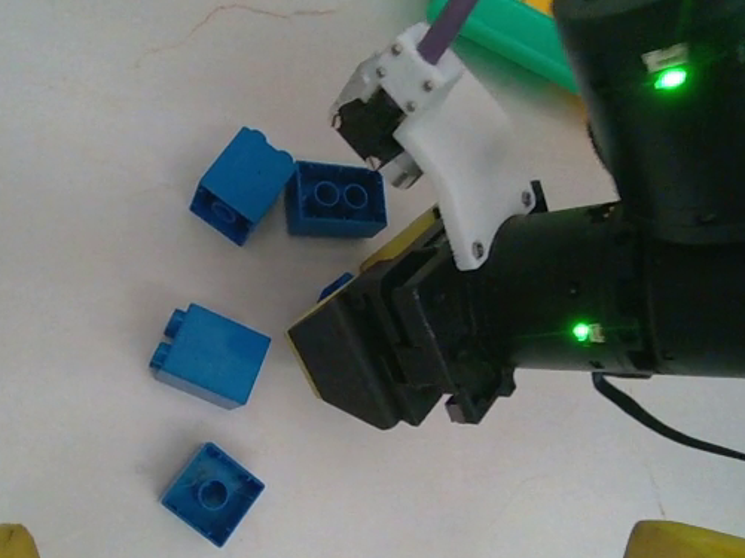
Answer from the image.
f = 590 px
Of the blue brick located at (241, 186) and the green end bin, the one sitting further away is the green end bin.
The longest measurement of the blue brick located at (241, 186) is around 4.8 centimeters.
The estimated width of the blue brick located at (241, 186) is 3.1 centimeters.
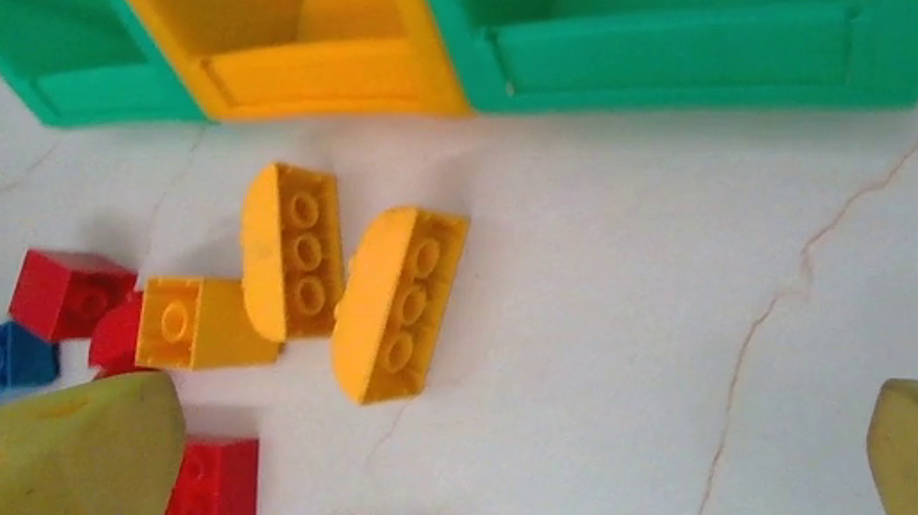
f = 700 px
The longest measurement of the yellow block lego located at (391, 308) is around 6.1 centimeters.
